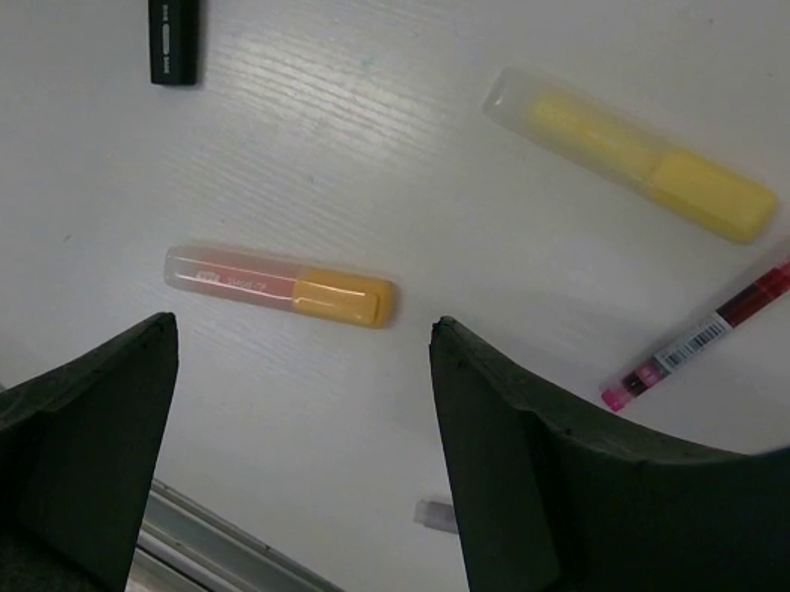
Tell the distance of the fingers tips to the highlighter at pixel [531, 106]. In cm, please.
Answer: roughly 15.7 centimetres
